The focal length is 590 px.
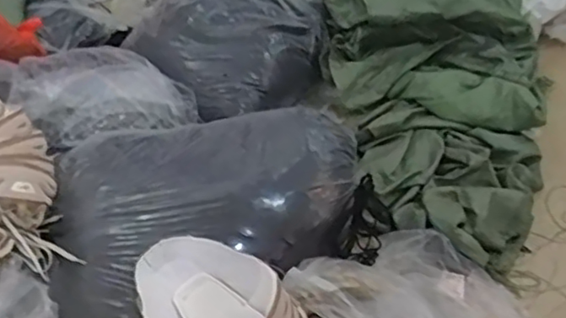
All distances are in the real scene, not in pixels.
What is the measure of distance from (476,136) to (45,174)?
870 millimetres

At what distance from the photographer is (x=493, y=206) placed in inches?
43.39

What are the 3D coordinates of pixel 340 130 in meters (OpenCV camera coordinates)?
(0.112, -0.055, 1.150)

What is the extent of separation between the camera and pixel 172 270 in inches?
32.49

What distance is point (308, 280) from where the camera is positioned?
3.168ft

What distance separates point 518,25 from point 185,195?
3.064ft

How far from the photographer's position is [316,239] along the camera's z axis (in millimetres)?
1038

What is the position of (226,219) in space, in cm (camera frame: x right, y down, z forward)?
(-9.4, 10.2, 99.6)

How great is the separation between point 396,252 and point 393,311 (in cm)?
17.4

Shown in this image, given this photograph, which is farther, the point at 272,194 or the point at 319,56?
the point at 319,56

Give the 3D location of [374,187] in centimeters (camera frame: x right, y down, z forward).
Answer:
(18.2, 5.7, 116.0)

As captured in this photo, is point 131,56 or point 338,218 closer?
point 338,218

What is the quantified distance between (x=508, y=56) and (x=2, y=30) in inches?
45.91

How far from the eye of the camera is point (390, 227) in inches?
45.42

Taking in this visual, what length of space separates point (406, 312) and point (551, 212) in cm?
46.2

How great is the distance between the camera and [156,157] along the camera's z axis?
113.2cm

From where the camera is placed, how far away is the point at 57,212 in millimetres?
1043

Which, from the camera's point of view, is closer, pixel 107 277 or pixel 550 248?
pixel 107 277

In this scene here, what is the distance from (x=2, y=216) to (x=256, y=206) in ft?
1.368

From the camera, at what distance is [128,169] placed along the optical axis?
3.645ft

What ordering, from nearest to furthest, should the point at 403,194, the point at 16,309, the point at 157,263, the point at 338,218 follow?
the point at 157,263
the point at 16,309
the point at 338,218
the point at 403,194

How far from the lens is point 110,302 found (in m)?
0.947

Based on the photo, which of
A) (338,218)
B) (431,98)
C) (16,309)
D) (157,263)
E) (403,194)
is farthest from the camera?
(431,98)
